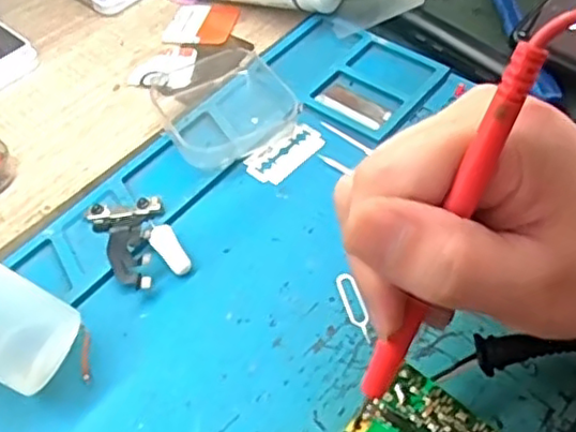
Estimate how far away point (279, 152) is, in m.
0.341
